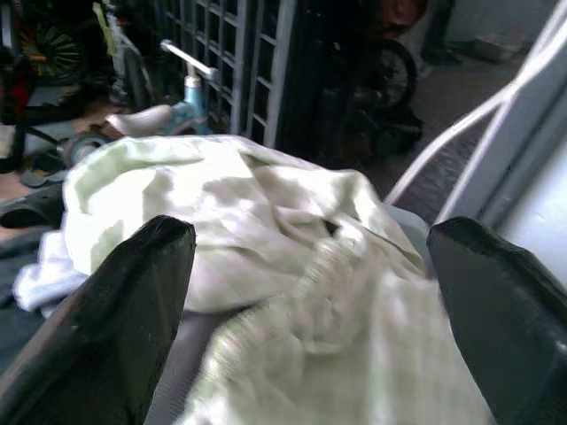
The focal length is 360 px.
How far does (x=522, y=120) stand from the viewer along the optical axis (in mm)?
584

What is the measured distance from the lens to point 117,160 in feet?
0.89

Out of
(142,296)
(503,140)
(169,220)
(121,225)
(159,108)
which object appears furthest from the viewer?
(159,108)

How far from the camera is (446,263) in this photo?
9.6 centimetres

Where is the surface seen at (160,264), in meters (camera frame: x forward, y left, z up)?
(0.077, 0.026, -0.012)

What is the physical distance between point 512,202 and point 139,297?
0.74m

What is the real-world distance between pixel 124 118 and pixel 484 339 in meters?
1.22

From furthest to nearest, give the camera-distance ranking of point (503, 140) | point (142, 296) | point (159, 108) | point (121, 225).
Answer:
point (159, 108), point (503, 140), point (121, 225), point (142, 296)

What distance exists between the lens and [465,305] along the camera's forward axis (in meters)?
0.09

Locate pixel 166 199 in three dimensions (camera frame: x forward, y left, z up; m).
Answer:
(0.250, 0.080, 0.004)

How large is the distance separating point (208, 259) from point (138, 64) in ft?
4.26

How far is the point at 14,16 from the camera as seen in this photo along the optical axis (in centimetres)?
126.0

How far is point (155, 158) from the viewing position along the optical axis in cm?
29.1

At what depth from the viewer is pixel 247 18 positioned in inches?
42.62

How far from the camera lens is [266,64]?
3.692ft

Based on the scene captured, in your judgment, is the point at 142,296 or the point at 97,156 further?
the point at 97,156

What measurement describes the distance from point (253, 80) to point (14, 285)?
102.1cm

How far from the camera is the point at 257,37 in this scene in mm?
1109

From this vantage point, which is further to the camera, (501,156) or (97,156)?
(501,156)

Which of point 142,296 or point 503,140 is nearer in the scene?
point 142,296

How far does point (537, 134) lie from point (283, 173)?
1.634 feet

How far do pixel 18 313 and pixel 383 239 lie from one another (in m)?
0.29

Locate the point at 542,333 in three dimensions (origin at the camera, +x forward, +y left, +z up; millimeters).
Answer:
(61, -44, -22)
